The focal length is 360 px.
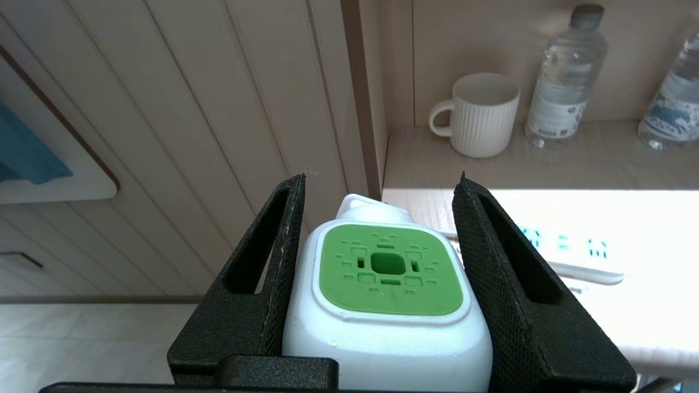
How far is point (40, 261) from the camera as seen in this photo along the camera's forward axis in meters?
1.158

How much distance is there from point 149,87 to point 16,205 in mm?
653

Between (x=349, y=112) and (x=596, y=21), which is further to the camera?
(x=349, y=112)

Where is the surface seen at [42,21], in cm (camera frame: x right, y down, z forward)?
(-49.4, -28.8, 56.3)

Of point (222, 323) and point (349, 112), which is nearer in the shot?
point (222, 323)

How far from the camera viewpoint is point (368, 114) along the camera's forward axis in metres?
0.410

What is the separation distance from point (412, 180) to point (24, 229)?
46.02 inches

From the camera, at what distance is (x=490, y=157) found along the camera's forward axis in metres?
0.531

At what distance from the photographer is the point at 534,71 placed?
51.2 centimetres

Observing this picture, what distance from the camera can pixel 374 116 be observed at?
0.435 meters

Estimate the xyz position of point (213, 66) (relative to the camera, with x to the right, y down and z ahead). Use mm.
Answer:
(-232, -225, 592)

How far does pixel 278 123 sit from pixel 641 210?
567mm

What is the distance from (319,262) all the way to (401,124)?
0.540 metres

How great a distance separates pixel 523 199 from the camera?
0.471m

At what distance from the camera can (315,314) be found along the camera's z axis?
3.05 inches

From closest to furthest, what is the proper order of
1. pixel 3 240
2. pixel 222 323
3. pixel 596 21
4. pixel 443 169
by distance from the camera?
1. pixel 222 323
2. pixel 596 21
3. pixel 443 169
4. pixel 3 240

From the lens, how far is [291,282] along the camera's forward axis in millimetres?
91

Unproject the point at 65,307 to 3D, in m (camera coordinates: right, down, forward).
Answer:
(-1.109, 0.415, 1.359)

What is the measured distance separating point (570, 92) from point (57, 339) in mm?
1716

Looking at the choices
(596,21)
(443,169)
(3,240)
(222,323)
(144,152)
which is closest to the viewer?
(222,323)

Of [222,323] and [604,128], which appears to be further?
[604,128]

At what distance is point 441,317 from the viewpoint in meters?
0.078

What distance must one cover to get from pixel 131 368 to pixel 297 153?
0.997 meters
